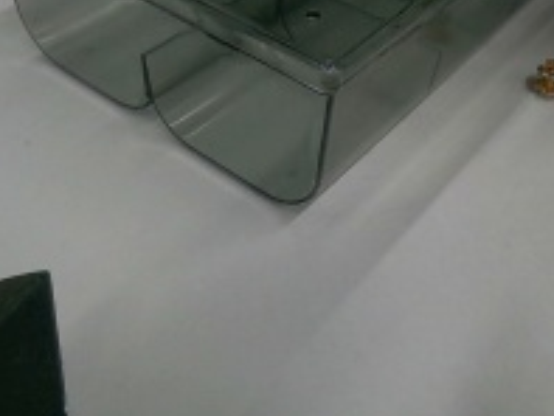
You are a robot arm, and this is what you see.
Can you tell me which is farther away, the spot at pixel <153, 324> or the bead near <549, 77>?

the bead near <549, 77>

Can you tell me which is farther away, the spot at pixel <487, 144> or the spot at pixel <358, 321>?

the spot at pixel <487, 144>

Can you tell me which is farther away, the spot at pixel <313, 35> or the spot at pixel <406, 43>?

the spot at pixel <313, 35>

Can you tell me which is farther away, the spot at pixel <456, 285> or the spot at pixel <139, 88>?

the spot at pixel <139, 88>

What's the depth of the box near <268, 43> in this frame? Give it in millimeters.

141 millimeters

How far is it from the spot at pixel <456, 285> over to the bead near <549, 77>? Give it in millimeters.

94 millimeters

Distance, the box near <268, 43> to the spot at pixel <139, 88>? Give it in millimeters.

59 millimeters

